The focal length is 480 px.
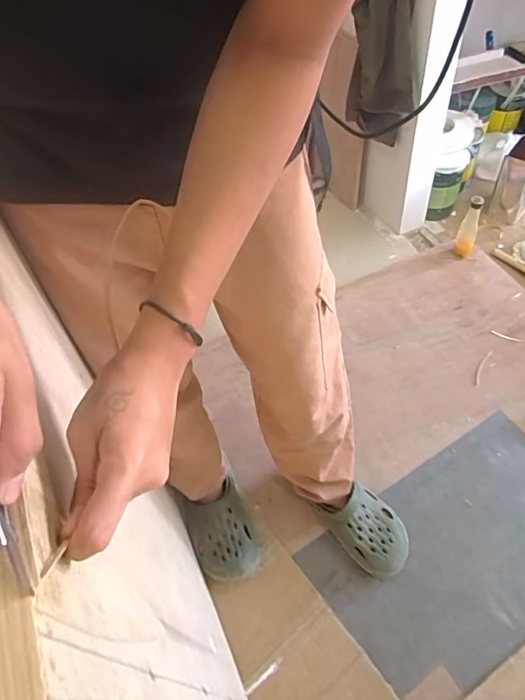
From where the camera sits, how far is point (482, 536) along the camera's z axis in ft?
3.10

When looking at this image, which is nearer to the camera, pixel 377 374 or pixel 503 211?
pixel 377 374

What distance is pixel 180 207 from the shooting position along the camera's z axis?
325 millimetres

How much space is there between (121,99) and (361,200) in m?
1.40

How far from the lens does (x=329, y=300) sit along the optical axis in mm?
615

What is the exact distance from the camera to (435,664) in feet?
2.71

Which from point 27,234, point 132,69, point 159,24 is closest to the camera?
point 159,24

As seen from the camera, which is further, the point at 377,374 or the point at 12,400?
the point at 377,374

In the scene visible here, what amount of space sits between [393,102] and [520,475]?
0.98 m

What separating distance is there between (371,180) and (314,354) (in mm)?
1162

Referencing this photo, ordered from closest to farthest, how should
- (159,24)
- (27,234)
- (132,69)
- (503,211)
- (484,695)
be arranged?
(159,24) < (132,69) < (27,234) < (484,695) < (503,211)

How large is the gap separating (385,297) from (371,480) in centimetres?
53.2

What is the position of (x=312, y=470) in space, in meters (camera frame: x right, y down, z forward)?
(0.094, 0.210, 0.880)

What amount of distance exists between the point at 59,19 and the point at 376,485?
36.98 inches

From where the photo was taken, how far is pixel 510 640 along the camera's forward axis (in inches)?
32.83

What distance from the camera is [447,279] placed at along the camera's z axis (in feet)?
4.39

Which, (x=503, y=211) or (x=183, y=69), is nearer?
(x=183, y=69)

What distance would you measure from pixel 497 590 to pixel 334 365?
543 mm

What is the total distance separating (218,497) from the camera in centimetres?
96.1

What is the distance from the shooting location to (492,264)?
137.5 cm

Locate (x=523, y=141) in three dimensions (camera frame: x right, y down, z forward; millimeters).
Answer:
(841, -671, 1432)

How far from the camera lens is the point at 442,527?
0.96m

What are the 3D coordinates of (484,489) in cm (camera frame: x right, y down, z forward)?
(46.7, 28.7, 99.6)
